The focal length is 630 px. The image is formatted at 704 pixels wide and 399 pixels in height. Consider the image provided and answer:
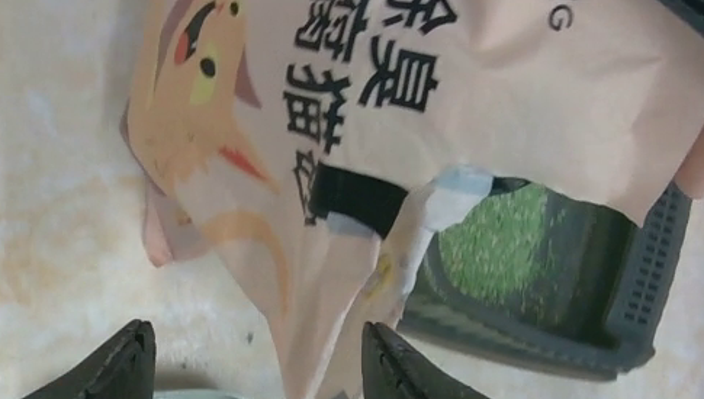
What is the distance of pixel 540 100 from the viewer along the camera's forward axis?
0.19 metres

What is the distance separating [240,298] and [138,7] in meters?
0.20

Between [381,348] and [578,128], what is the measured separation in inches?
3.99

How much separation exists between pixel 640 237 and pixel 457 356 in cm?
18.3

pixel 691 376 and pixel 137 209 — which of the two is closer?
pixel 137 209

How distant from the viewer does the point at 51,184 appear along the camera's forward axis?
35.3 centimetres

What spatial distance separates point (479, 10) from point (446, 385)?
0.12 m

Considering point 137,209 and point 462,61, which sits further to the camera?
point 137,209

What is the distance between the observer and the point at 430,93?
0.647 feet

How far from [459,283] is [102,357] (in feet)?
1.47

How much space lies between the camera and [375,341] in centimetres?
13.5

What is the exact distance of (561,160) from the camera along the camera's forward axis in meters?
0.20

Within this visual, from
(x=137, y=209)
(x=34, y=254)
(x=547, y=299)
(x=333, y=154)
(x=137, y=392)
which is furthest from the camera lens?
(x=547, y=299)

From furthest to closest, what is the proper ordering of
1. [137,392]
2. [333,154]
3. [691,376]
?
[691,376]
[333,154]
[137,392]

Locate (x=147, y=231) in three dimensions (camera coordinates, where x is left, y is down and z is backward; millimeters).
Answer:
(131, 20, -386)

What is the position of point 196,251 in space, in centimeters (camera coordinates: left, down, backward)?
(10.3, 3.5, -40.5)

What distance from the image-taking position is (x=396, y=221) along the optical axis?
0.21m

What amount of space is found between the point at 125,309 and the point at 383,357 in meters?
0.29

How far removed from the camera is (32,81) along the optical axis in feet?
1.14

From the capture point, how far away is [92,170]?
0.37 m

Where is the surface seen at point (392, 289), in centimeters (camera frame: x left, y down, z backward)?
(-1.3, 3.1, -21.9)

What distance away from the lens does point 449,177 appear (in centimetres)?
20.8

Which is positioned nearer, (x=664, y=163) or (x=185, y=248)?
(x=664, y=163)
